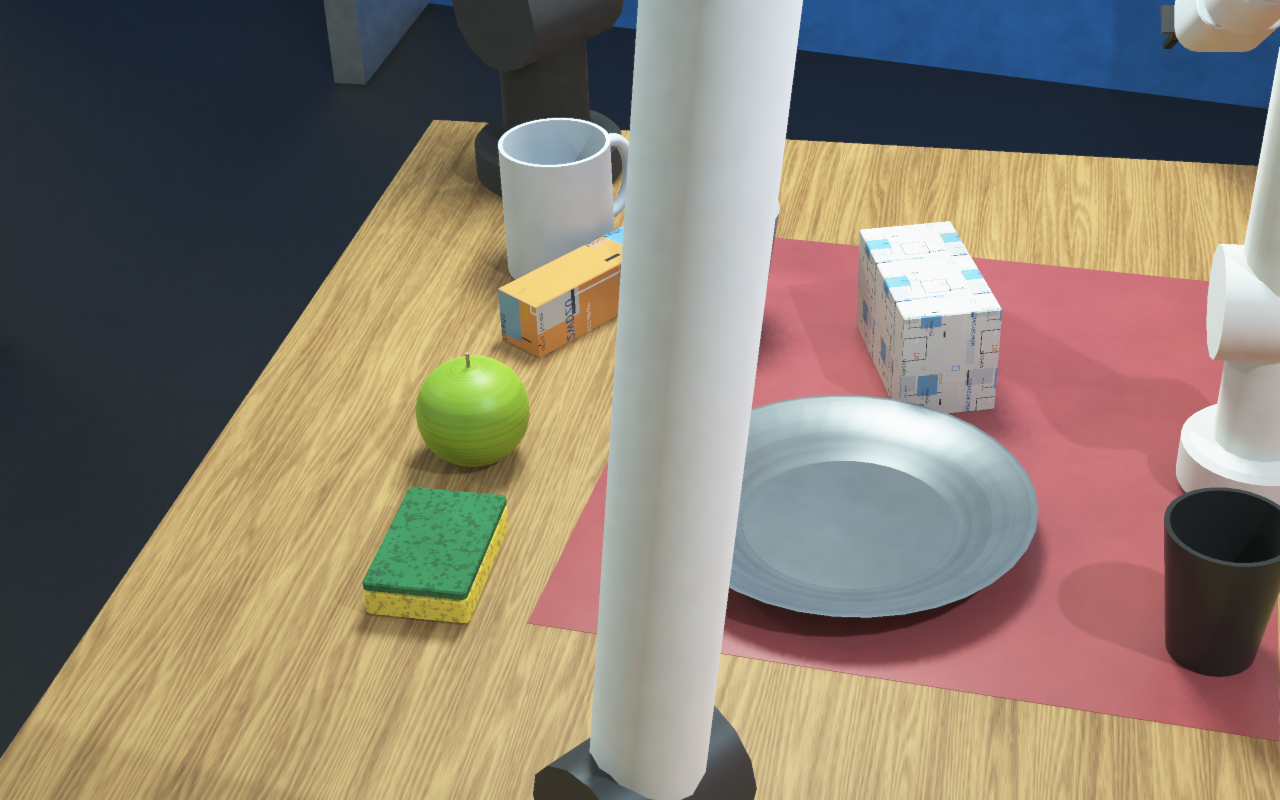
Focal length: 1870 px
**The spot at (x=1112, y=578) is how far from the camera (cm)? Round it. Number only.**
110

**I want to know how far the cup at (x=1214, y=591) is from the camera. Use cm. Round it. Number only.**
99

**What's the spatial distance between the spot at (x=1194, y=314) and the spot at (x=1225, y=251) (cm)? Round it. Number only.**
26

